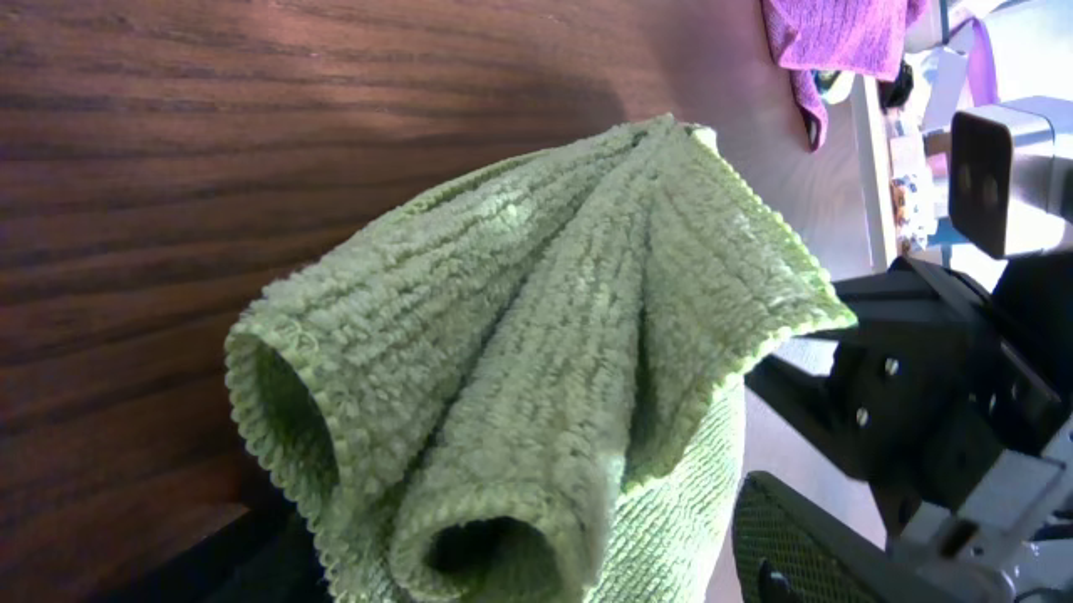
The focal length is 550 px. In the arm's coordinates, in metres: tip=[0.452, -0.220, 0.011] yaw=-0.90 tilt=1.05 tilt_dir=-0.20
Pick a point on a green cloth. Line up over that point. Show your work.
Green cloth: at (487, 371)
Where the gripper would land: (424, 476)
Gap right in the image ≈ -0.015 m, after correcting for the viewing angle (in raw pixels, the point is right of the landing spot)
Gap up in the image ≈ 0.022 m
Image right, in the arm's axes = (cos(yaw), sin(yaw)) = (cos(-0.90), sin(-0.90)) = (0.622, -0.783)
Image up, in the arm's axes = (-sin(yaw), cos(yaw)) = (0.783, 0.622)
Move = gap right × image right + gap up × image up = -0.015 × (0.622, -0.783) + 0.022 × (0.783, 0.622) = (0.008, 0.025) m
New position = tip + move = (0.452, -0.220) + (0.008, 0.025) = (0.460, -0.195) m
Distance to move = √(0.008² + 0.025²) = 0.026 m
Already lined up (within 0.02 m)? 0.026 ≥ 0.02, so no
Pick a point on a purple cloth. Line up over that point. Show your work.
Purple cloth: at (829, 34)
Where the gripper would land: (424, 476)
Gap right in the image ≈ 0.323 m
Gap up in the image ≈ 0.263 m
Image right, in the arm's axes = (cos(yaw), sin(yaw)) = (cos(-0.90), sin(-0.90)) = (0.622, -0.783)
Image up, in the arm's axes = (-sin(yaw), cos(yaw)) = (0.783, 0.622)
Move = gap right × image right + gap up × image up = 0.323 × (0.622, -0.783) + 0.263 × (0.783, 0.622) = (0.407, -0.089) m
New position = tip + move = (0.452, -0.220) + (0.407, -0.089) = (0.859, -0.309) m
Distance to move = √(0.407² + (-0.089)²) = 0.417 m
Already lined up (within 0.02 m)? 0.417 ≥ 0.02, so no
